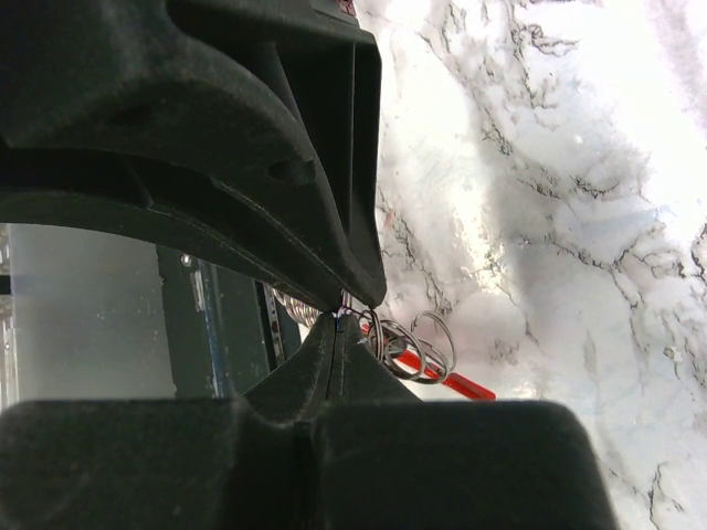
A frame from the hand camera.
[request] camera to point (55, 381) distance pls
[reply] 21.4 in
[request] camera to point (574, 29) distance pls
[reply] 8.6 in
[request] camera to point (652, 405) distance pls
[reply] 7.7 in
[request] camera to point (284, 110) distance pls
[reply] 2.6 in
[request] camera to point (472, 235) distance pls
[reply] 9.7 in
